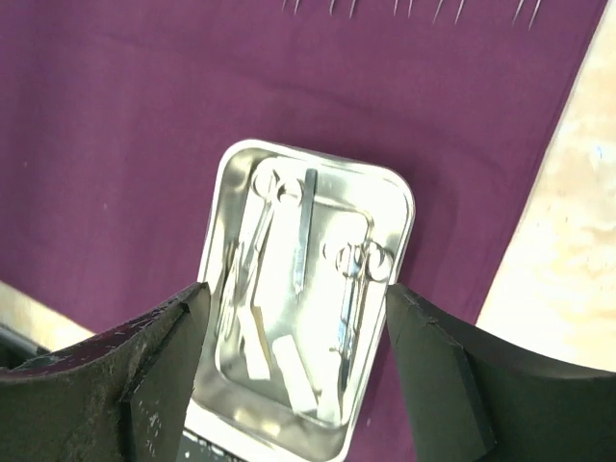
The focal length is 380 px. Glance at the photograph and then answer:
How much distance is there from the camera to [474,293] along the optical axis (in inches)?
11.24

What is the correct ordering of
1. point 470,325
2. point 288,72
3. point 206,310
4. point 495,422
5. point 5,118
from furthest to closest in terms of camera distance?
point 5,118
point 288,72
point 206,310
point 470,325
point 495,422

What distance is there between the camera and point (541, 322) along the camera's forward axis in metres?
0.276

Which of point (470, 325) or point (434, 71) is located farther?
point (434, 71)

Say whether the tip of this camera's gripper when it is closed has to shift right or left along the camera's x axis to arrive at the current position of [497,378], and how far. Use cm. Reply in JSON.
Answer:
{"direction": "right", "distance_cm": 3.6}

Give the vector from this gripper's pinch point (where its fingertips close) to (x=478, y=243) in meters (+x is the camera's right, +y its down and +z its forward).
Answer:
(0.132, -0.013, 0.133)

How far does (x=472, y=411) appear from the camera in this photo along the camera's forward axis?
0.240 ft

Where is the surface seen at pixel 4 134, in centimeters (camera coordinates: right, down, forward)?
(-37.1, -12.2, 45.6)

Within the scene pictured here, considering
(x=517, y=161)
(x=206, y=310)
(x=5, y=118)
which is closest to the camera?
(x=206, y=310)

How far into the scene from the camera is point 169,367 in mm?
101

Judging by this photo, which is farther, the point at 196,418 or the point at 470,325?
the point at 196,418

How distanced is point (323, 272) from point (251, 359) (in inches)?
4.36

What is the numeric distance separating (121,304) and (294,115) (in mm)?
276

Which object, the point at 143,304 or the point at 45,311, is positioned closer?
the point at 143,304

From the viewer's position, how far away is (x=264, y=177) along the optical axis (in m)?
0.340

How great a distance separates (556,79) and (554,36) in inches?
1.15

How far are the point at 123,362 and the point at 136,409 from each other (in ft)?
0.042

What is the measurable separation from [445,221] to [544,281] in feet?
0.270

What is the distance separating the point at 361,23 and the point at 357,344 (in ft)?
0.861

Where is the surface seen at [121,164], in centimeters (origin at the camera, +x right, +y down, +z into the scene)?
(-19.7, -7.4, 39.6)

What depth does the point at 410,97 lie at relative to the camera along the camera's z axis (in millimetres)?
291

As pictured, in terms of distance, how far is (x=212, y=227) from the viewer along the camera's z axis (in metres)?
0.311

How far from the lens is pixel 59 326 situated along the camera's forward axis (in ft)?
1.475

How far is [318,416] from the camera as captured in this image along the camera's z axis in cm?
33.7

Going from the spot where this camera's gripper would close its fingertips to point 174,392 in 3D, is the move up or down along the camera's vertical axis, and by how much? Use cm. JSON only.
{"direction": "down", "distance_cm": 2.4}

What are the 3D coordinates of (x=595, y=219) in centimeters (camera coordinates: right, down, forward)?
(20.0, -1.0, 25.9)

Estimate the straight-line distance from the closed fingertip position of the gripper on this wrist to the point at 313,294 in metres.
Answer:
0.186
